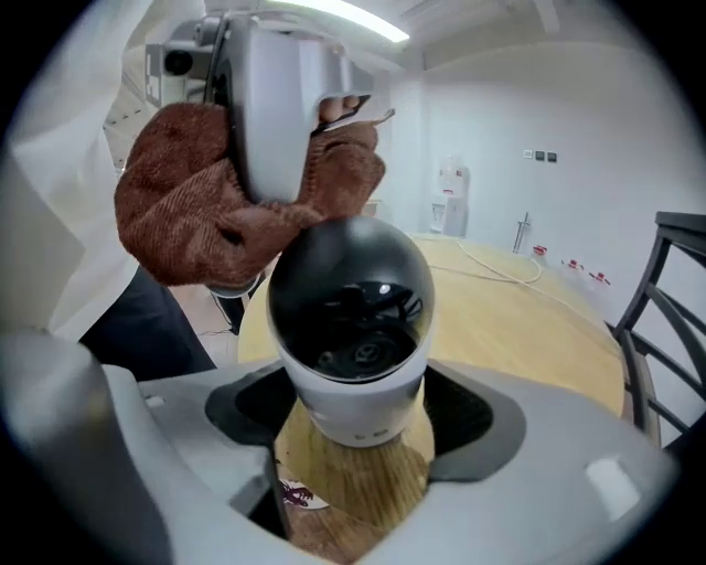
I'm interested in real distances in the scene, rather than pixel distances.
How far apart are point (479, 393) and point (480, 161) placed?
1982 millimetres

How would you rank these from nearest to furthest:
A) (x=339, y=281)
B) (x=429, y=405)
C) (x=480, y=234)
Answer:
(x=339, y=281), (x=429, y=405), (x=480, y=234)

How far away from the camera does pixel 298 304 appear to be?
0.062m

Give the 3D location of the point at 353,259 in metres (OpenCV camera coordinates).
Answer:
(-0.001, -0.008, 0.063)

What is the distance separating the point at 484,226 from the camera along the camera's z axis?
1.404 m

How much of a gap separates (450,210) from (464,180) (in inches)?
14.95

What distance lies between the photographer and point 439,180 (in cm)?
158.1

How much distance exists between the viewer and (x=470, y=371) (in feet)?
0.238

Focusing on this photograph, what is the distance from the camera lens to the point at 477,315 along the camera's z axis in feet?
0.663

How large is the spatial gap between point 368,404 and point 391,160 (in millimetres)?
2624

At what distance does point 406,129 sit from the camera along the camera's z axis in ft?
5.284

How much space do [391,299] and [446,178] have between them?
2.051 m

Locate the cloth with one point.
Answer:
[199,220]

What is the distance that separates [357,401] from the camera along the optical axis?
0.213 feet

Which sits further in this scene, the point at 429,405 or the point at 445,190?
the point at 445,190

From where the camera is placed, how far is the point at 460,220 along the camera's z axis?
149.9 cm

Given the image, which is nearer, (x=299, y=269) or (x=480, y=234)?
(x=299, y=269)

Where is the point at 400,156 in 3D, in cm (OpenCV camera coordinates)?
(58.9, -161.7, 185.6)
